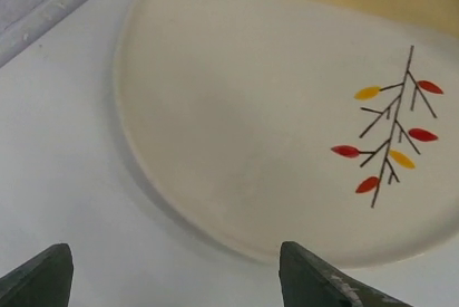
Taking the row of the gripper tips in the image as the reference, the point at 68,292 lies below it.
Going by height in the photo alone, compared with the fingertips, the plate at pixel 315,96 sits higher.
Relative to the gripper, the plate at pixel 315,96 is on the right.
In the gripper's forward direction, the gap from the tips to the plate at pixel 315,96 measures 9.6 cm.
